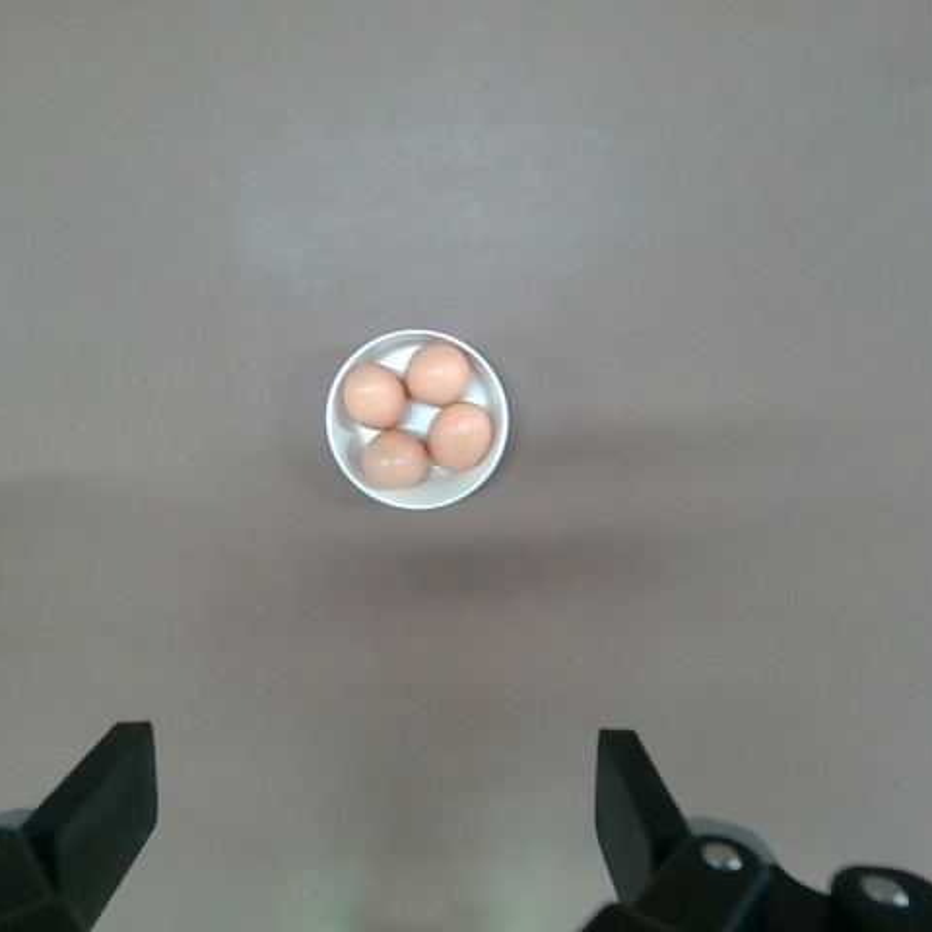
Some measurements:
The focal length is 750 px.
<question>With the brown egg at (459, 437) in the right hand and the bowl at (441, 486) in the left, each pinched across its width, which hand has the larger gap between its fingers, right arm or left arm?</question>
<answer>left arm</answer>
<question>Would a sleeve tailored to the bowl at (441, 486) be too loose on the brown egg at (459, 437)?</question>
<answer>yes</answer>
